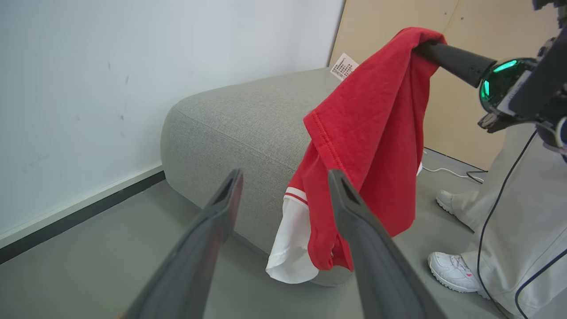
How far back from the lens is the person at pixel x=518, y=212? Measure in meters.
0.481 m.
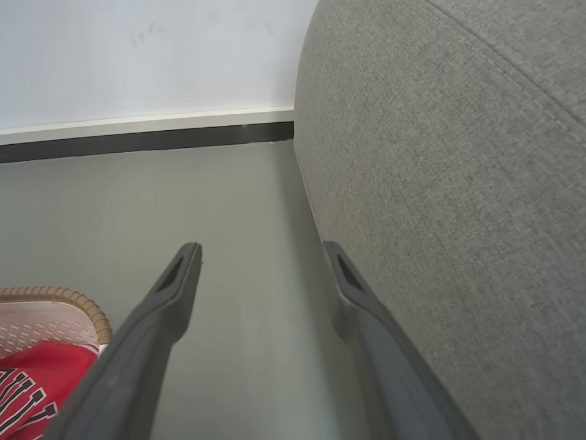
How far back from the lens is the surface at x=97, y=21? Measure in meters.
0.393 m.
